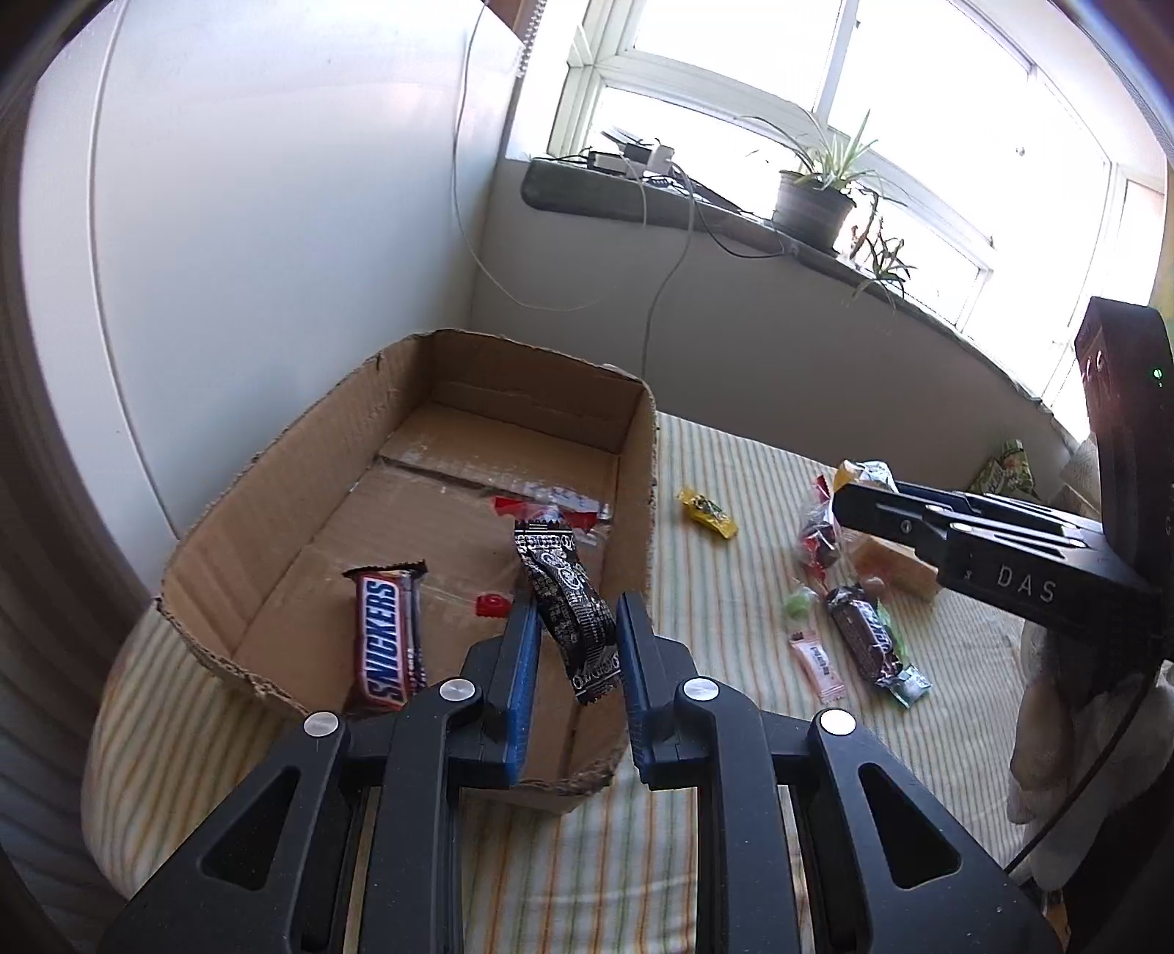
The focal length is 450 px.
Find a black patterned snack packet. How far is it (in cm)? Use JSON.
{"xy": [567, 601], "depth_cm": 11.3}
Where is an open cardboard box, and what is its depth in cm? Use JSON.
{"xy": [646, 470], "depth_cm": 23.2}
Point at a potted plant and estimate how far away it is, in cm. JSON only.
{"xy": [811, 197], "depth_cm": 54.2}
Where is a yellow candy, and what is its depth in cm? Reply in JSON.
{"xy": [709, 513], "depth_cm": 29.7}
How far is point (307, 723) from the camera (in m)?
0.063
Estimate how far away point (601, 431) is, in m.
0.324
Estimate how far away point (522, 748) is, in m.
0.072
